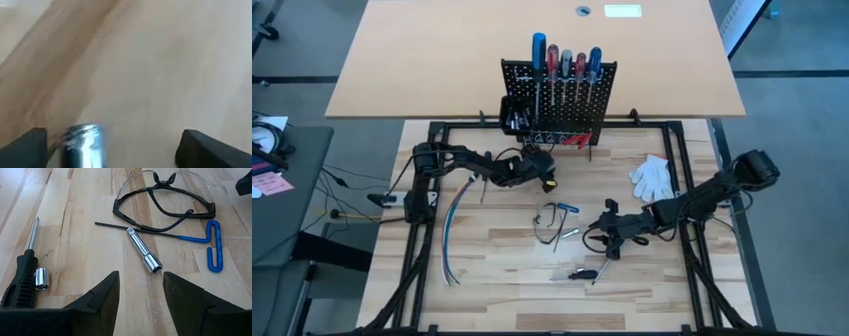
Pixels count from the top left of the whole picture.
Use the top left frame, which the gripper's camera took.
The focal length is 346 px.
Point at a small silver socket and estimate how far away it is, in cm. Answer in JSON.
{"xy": [84, 162], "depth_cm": 10.3}
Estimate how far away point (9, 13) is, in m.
0.149
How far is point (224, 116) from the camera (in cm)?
10.8
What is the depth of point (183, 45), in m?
0.124
